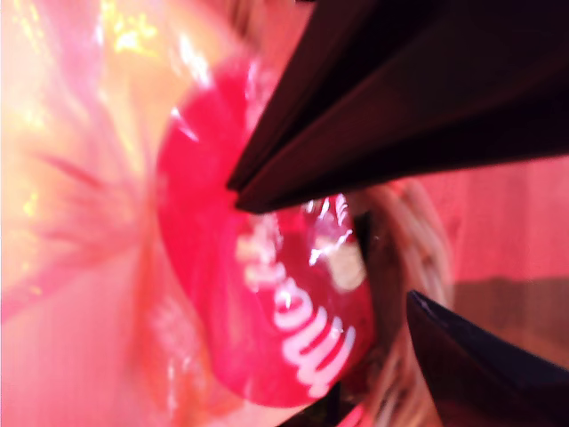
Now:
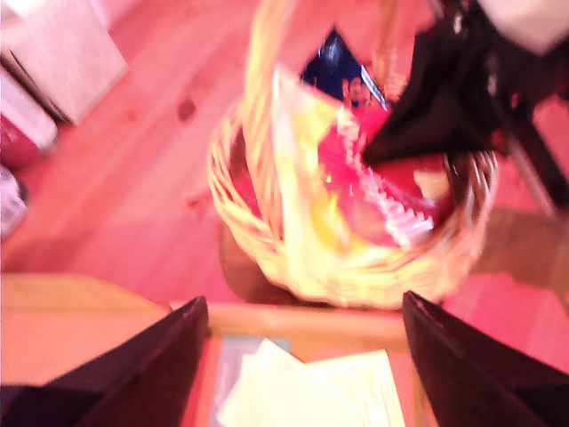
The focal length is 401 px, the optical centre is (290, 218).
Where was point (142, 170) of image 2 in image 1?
out of view
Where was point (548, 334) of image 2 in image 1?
out of view
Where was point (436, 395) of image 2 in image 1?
on the gripper
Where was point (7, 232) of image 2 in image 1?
out of view
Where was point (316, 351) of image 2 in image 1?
out of view
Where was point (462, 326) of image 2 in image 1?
on the gripper
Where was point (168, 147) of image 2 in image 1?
out of view
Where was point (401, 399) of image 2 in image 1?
out of view
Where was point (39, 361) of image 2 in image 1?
out of view
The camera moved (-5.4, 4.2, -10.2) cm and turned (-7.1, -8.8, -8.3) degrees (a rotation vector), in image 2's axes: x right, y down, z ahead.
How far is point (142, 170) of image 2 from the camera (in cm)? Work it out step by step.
In image 1: out of view, so can't triangulate
Depth by eye ≈ 46.7 cm
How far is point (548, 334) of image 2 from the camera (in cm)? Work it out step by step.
In image 1: out of view, so can't triangulate
Depth by eye ≈ 32.8 cm
